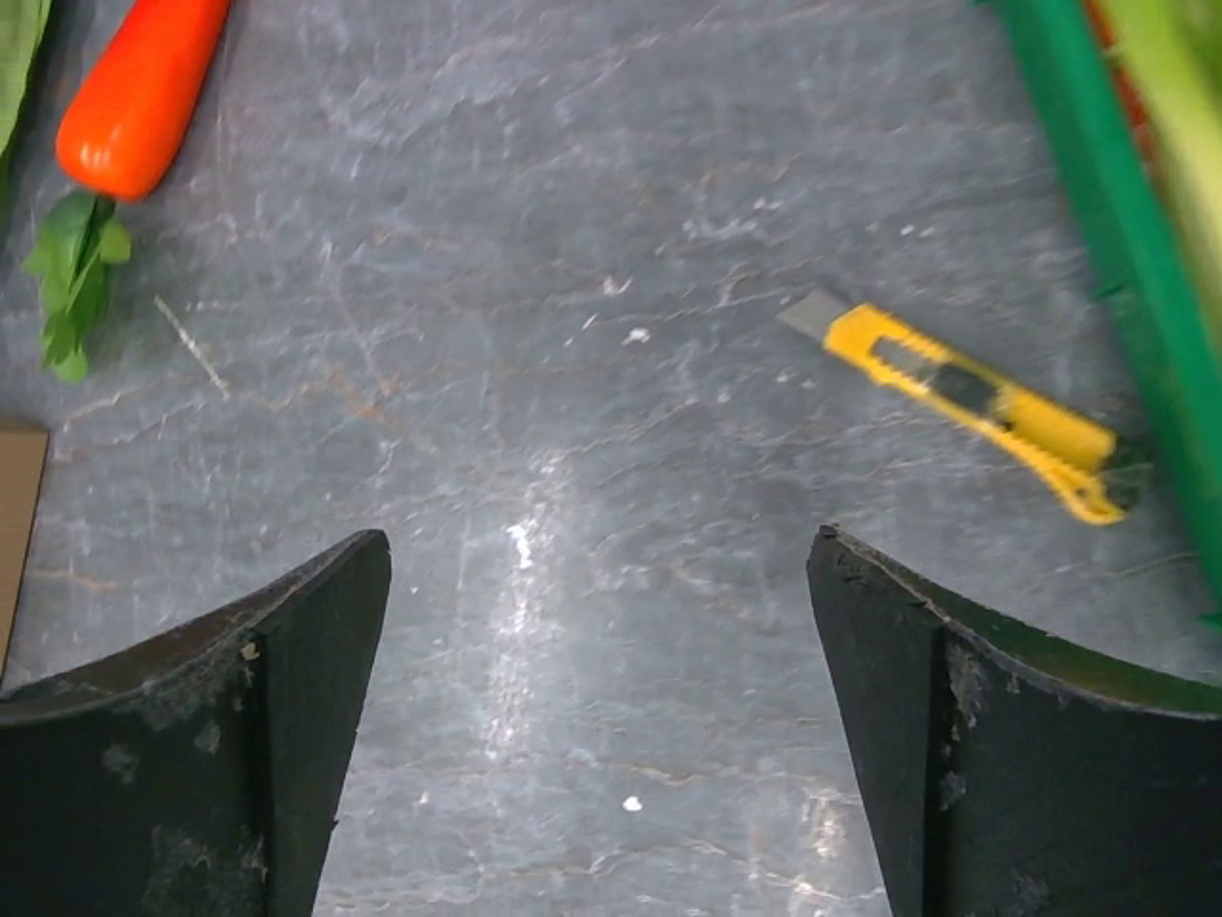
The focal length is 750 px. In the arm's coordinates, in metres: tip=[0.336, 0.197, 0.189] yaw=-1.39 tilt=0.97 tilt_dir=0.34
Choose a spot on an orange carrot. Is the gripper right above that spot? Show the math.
Orange carrot: pixel (125, 123)
Going straight down, the gripper lands at: (696, 530)
Gap right in the image: about -0.258 m
Gap up in the image: about 0.194 m
Image right, in the arm's axes = (cos(yaw), sin(yaw)) = (cos(-1.39), sin(-1.39)) = (0.180, -0.984)
Image up, in the arm's axes = (-sin(yaw), cos(yaw)) = (0.984, 0.180)
Move = gap right * image right + gap up * image up = -0.258 * (0.180, -0.984) + 0.194 * (0.984, 0.180) = (0.144, 0.289) m
New position = tip + move = (0.336, 0.197) + (0.144, 0.289) = (0.480, 0.486) m
Distance to move = sqrt(0.144^2 + 0.289^2) = 0.323 m
Lined up (within 0.02 m)? 0.323 >= 0.02, so no
